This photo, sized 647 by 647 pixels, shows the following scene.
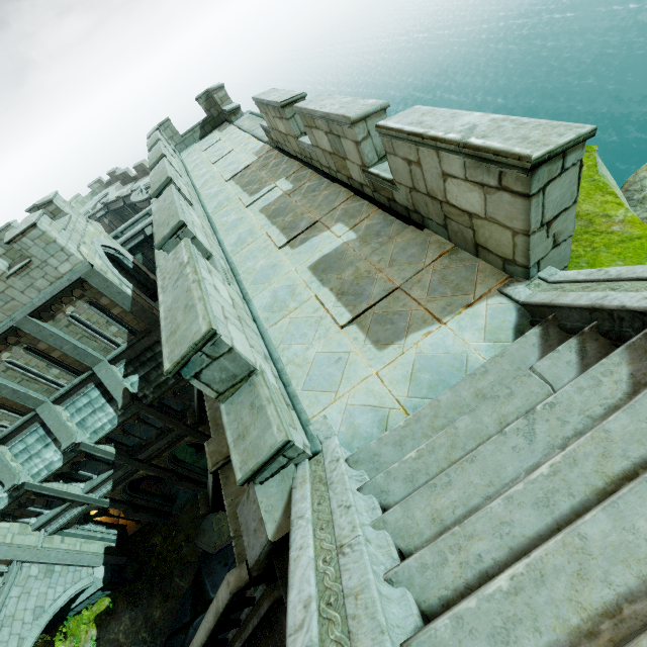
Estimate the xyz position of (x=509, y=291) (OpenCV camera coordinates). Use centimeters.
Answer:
(194, -33, 338)

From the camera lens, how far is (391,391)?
332 cm

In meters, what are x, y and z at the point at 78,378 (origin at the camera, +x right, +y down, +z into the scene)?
(-11.26, 2.53, 14.86)

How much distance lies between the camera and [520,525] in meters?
1.61

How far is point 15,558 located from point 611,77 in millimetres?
88840

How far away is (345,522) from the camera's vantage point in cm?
209

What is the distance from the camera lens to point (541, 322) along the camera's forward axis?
289cm

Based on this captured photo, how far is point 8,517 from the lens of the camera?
1644 centimetres

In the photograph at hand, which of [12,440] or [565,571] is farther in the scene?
[12,440]

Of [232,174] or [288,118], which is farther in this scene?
[232,174]

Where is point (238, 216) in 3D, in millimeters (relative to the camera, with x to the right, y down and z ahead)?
(-2041, -2549, 7730)

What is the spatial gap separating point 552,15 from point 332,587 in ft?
355

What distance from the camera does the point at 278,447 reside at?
2838 millimetres

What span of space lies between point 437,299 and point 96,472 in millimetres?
20890

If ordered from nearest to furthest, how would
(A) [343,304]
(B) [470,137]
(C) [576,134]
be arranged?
(C) [576,134]
(B) [470,137]
(A) [343,304]

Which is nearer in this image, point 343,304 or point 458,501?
point 458,501

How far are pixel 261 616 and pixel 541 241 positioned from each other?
8903mm

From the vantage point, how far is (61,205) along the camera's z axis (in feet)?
44.0

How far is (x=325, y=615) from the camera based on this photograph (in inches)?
64.9

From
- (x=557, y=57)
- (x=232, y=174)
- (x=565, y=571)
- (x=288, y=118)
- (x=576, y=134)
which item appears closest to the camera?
(x=565, y=571)

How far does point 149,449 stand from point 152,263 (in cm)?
1743

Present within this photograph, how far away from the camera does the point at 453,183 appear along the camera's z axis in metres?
3.38

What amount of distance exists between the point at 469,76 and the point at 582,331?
91.3 metres
